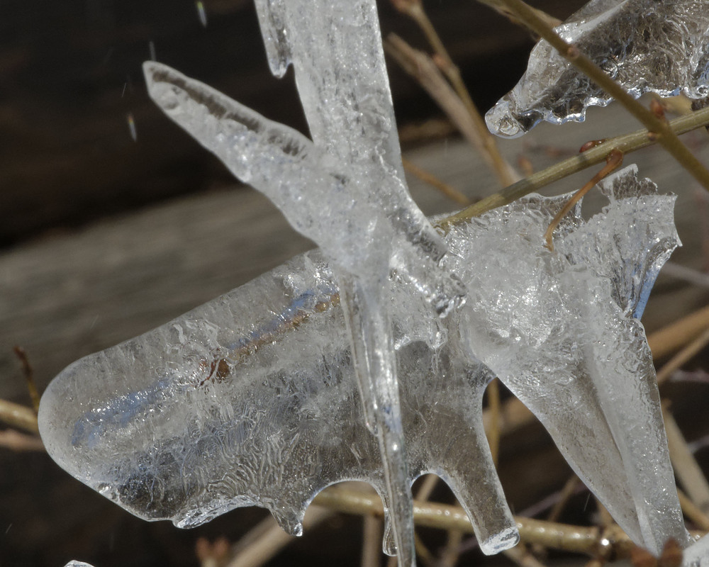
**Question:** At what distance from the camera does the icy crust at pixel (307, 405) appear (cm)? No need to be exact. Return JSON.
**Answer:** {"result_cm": 19}

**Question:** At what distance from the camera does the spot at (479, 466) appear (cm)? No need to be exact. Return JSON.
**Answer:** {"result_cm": 20}

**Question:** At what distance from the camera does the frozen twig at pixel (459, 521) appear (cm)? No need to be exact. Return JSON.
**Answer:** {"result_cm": 24}

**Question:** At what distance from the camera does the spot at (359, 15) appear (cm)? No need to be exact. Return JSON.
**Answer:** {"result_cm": 17}

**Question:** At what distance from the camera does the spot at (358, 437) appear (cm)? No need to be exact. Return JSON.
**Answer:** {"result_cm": 19}

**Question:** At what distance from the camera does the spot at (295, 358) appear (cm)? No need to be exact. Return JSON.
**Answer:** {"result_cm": 19}

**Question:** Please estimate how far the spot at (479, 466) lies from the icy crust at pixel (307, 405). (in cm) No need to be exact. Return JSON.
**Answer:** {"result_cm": 3}

